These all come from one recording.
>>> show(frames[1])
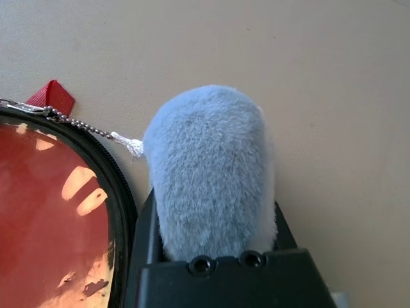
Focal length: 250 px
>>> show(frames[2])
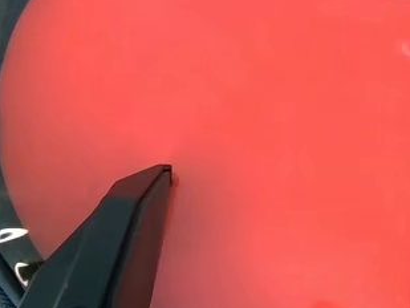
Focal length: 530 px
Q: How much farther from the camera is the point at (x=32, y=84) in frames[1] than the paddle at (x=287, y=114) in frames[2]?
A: 4.7 cm.
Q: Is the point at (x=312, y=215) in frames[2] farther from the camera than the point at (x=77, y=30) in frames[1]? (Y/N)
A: N.
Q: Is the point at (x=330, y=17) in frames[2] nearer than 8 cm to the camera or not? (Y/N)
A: N.
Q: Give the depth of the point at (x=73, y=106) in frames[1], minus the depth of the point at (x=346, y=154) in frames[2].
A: 4.8 cm.
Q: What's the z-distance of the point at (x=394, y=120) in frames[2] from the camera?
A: About 14.2 cm.
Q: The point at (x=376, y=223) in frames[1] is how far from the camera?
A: About 15.6 cm.
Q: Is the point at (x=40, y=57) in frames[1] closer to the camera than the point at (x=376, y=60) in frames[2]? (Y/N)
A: N.
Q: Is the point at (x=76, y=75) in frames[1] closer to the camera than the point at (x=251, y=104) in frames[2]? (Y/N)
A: N.
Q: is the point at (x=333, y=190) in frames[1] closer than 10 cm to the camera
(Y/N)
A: N.
